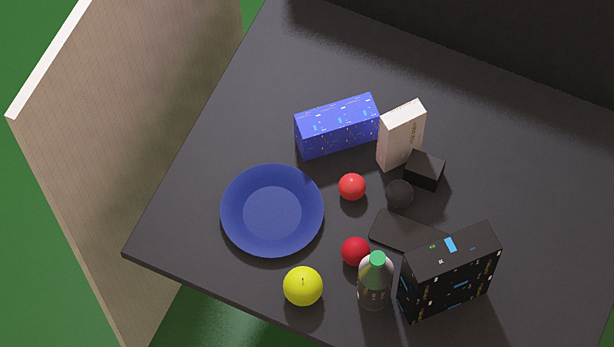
<question>Which is farther from the spot the photo was taken from, point [80, 188] or point [305, 345]? Answer in a sentence.</question>
<answer>Point [305, 345] is further away.</answer>
<question>Depth reading at the ball at [399, 193] (cm)? Tell me briefly.</question>
<answer>About 234 centimeters from the camera.</answer>
<question>how far is it point [137, 345] to the ball at [399, 193]
Measure in cm. Tell me briefly.</question>
<answer>108 centimeters</answer>
<question>What is the depth value of point [371, 303] (cm)? Tell me briefly.</question>
<answer>225 centimeters from the camera.</answer>
<question>Range to the box at [423, 170] (cm)? Answer in a sentence.</question>
<answer>I'd say 236 centimeters.</answer>
<question>Report the depth value at point [360, 97]. Measure in cm. Tell me briefly.</question>
<answer>Approximately 238 centimeters.</answer>
